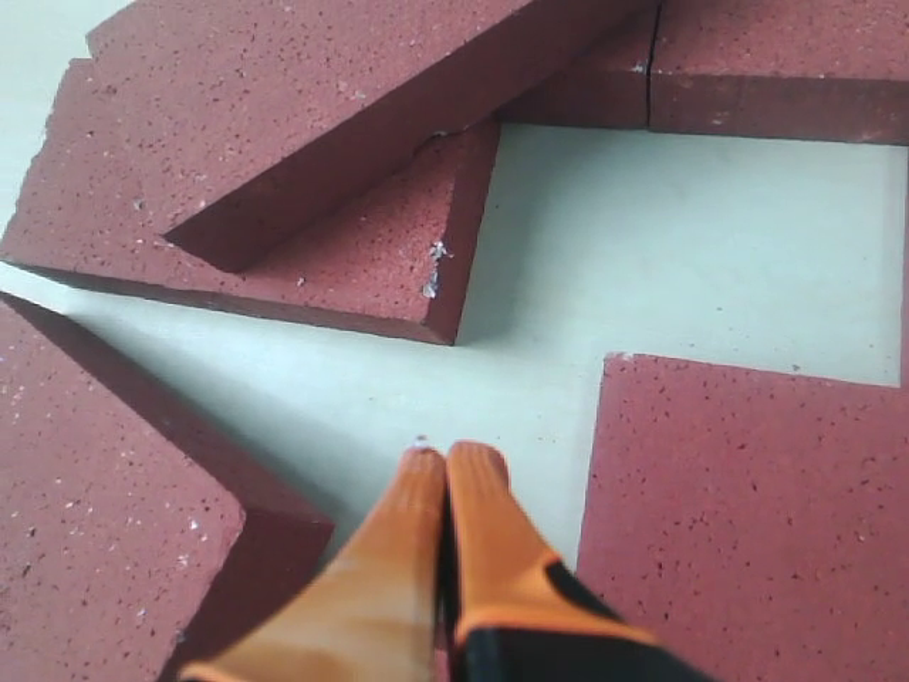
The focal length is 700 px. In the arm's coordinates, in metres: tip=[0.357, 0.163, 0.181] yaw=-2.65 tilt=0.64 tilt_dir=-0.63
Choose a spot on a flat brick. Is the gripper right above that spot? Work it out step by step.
Flat brick: pixel (357, 272)
Where the gripper would land: (580, 479)
Error right in the picture ≈ -0.090 m
Error up in the picture ≈ 0.087 m
Picture right, in the arm's axes = (cos(yaw), sin(yaw)) = (cos(-2.65), sin(-2.65)) = (-0.882, -0.472)
Picture up, in the arm's axes = (-sin(yaw), cos(yaw)) = (0.472, -0.882)
Move = error right × picture right + error up × picture up = -0.090 × (-0.882, -0.472) + 0.087 × (0.472, -0.882) = (0.120, -0.034) m
Goal = tip + move = (0.357, 0.163) + (0.120, -0.034) = (0.477, 0.129) m
Length of the move = √(0.120² + (-0.034)²) = 0.125 m
Lined up (within 0.02 m)? 0.125 ≥ 0.02, so no
